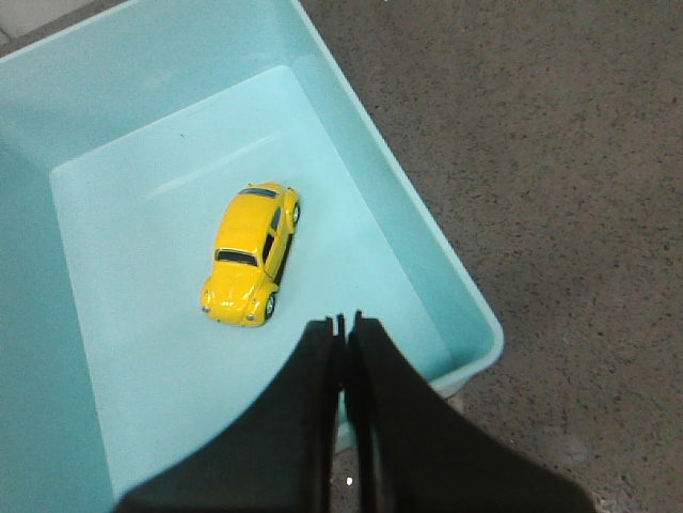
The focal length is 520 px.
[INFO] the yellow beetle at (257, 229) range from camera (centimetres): 33.3
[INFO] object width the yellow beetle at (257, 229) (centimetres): 4.6
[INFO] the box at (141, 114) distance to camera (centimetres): 42.5
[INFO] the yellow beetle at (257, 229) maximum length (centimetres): 9.7
